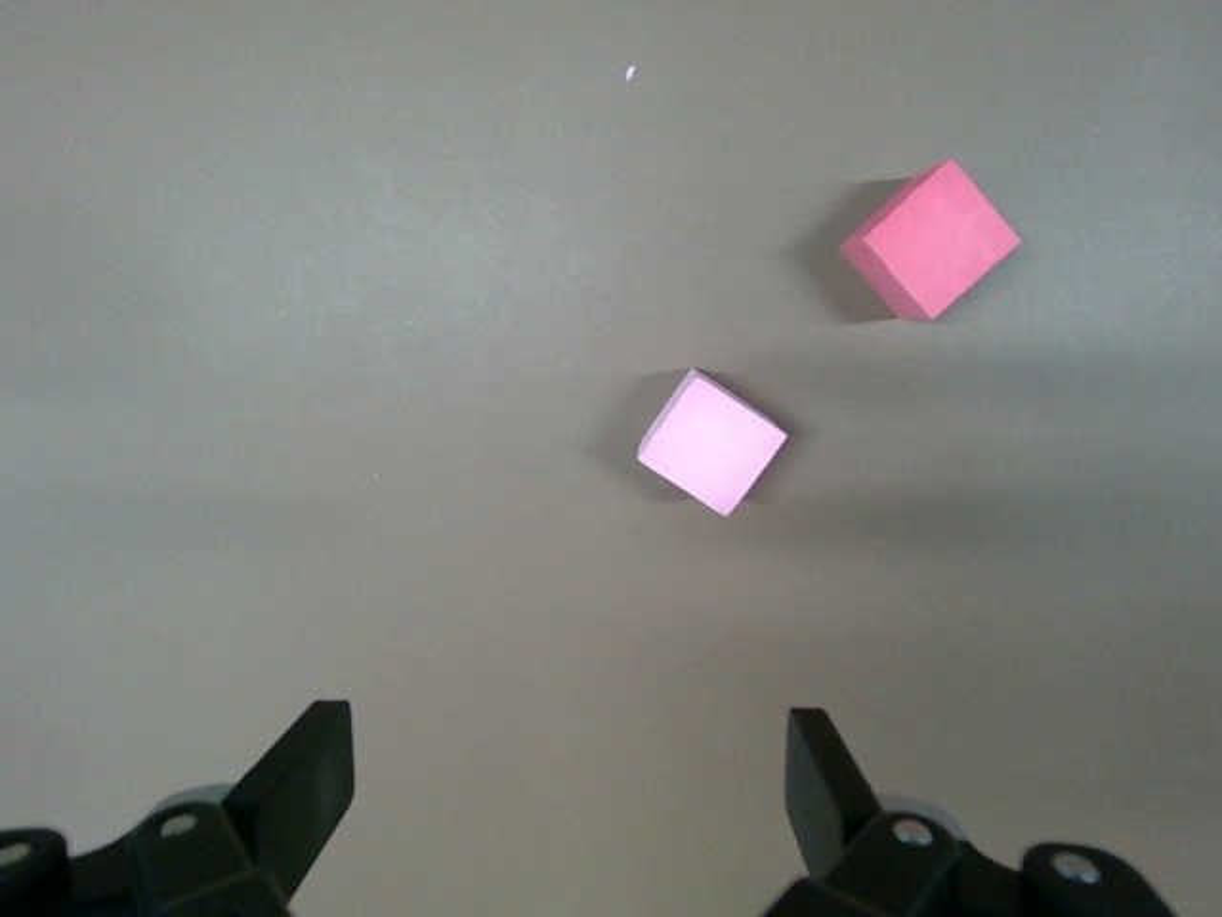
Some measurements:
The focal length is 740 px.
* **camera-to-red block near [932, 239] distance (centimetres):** 40
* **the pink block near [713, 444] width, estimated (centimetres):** 7
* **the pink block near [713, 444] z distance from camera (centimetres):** 43
